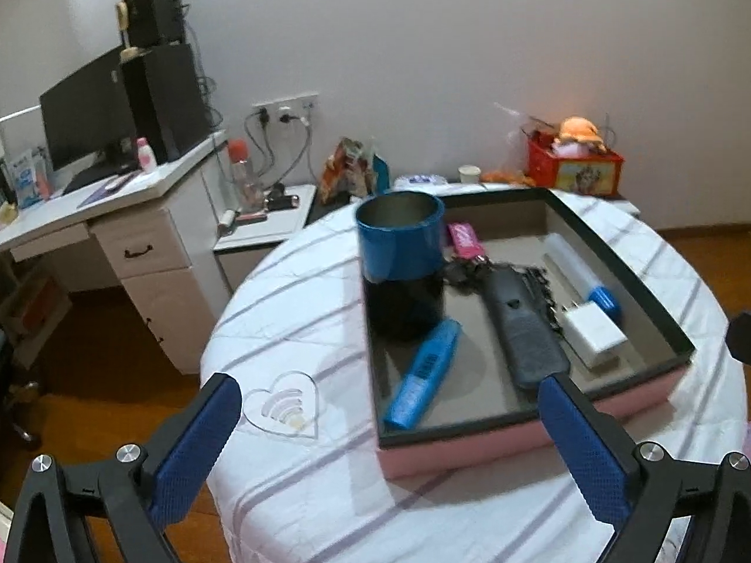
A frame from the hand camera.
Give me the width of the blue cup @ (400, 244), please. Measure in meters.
0.061 m
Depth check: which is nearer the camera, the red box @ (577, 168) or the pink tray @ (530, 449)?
the pink tray
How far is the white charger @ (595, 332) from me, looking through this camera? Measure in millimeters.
253 mm
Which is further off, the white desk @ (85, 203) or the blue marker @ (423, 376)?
the white desk
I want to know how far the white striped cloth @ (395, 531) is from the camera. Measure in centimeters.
17.2 cm
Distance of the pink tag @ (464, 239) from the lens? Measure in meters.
0.383 m
